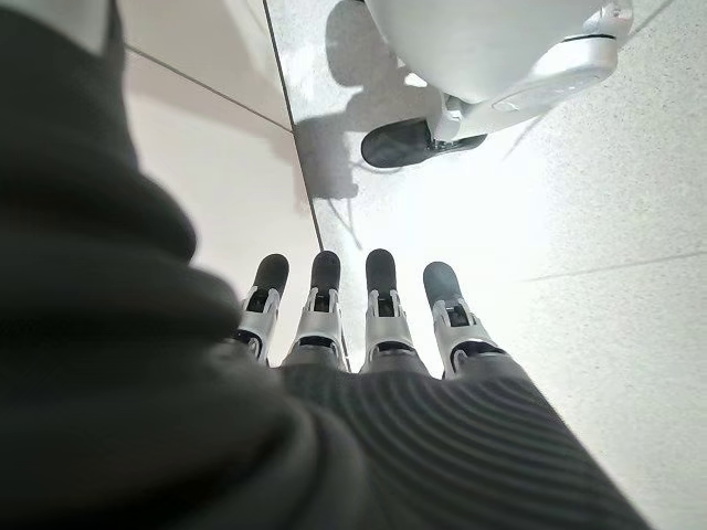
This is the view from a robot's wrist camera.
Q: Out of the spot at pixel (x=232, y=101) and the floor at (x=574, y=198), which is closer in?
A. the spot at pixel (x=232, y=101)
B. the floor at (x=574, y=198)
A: A. the spot at pixel (x=232, y=101)
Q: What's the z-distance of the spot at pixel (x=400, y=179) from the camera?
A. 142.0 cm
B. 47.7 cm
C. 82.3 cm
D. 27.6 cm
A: B. 47.7 cm
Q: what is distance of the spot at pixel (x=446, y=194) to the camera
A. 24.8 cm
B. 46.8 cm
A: B. 46.8 cm
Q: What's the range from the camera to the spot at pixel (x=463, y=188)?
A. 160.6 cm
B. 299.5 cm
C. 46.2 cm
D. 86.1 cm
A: C. 46.2 cm
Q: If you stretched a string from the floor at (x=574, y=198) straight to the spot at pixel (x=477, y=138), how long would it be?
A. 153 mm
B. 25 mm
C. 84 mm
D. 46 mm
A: A. 153 mm
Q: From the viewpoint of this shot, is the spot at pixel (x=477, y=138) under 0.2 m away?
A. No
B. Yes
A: A. No
